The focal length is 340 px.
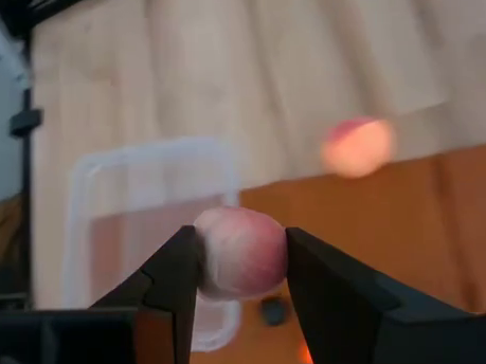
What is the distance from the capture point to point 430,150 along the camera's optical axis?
0.306 metres

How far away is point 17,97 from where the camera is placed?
1.636 ft

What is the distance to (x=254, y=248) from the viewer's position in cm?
10.3

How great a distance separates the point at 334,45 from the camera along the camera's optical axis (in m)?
0.354

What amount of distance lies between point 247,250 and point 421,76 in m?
0.292

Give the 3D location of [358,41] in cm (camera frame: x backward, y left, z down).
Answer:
(-34.7, -11.0, -13.6)

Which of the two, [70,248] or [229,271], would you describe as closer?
[229,271]

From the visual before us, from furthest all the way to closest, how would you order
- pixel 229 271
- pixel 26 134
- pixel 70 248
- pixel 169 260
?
pixel 26 134
pixel 70 248
pixel 229 271
pixel 169 260

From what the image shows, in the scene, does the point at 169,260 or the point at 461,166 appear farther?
the point at 461,166

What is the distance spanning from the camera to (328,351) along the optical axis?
8.1 cm

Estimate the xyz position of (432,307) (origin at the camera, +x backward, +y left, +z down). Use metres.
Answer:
(-0.064, -0.033, 0.022)

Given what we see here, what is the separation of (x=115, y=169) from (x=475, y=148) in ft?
1.144

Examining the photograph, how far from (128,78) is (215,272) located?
0.387 m

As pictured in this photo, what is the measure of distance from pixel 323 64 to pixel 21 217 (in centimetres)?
41.4

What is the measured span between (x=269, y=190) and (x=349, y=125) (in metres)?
0.091

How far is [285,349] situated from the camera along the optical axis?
29.7cm

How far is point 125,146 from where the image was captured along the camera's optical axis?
39.9 centimetres

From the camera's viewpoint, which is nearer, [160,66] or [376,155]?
[376,155]

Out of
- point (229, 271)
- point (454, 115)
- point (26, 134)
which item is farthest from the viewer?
point (26, 134)

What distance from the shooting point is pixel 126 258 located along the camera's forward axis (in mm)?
363

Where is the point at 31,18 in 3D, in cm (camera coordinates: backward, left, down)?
(-50.5, 33.4, -25.9)

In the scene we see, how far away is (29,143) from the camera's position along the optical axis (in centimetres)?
45.6

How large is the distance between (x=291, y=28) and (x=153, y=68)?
0.554ft
